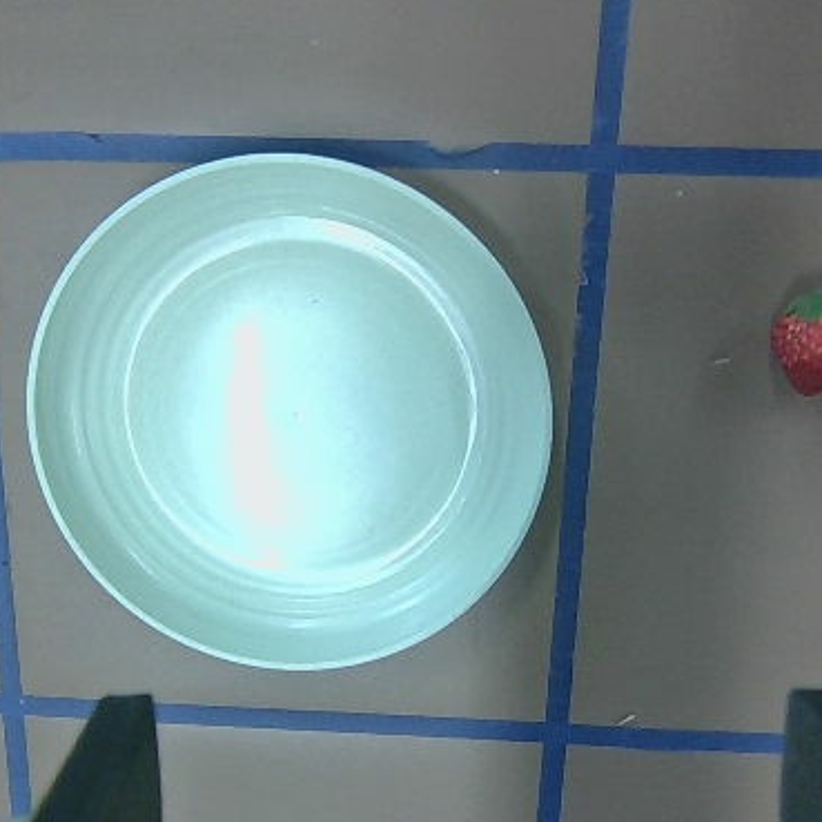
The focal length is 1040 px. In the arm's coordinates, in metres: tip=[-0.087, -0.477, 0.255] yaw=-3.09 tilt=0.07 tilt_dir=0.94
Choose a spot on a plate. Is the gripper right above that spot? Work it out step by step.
Plate: at (290, 382)
Spot straight below the gripper: (468, 395)
Error right in the image: about -0.068 m
Error up in the image: about 0.006 m
Image right, in the arm's axes = (cos(yaw), sin(yaw)) = (cos(-3.09), sin(-3.09)) = (-0.999, -0.052)
Image up, in the arm's axes = (-sin(yaw), cos(yaw)) = (0.052, -0.999)
Move = error right * image right + error up * image up = -0.068 * (-0.999, -0.052) + 0.006 * (0.052, -0.999) = (0.068, -0.002) m
Goal = tip + move = (-0.087, -0.477) + (0.068, -0.002) = (-0.019, -0.479) m
Distance to move = sqrt(0.068^2 + (-0.002)^2) = 0.068 m
Lined up (within 0.02 m)? 0.068 >= 0.02, so no
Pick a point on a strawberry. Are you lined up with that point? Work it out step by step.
Strawberry: at (818, 333)
Spot straight below the gripper: (468, 395)
Error right in the image: about 0.122 m
Error up in the image: about 0.026 m
Image right, in the arm's axes = (cos(yaw), sin(yaw)) = (cos(-3.09), sin(-3.09)) = (-0.999, -0.052)
Image up, in the arm's axes = (-sin(yaw), cos(yaw)) = (0.052, -0.999)
Move = error right * image right + error up * image up = 0.122 * (-0.999, -0.052) + 0.026 * (0.052, -0.999) = (-0.121, -0.032) m
Goal = tip + move = (-0.087, -0.477) + (-0.121, -0.032) = (-0.208, -0.509) m
Distance to move = sqrt((-0.121)^2 + (-0.032)^2) = 0.125 m
Lined up (within 0.02 m)? 0.125 >= 0.02, so no
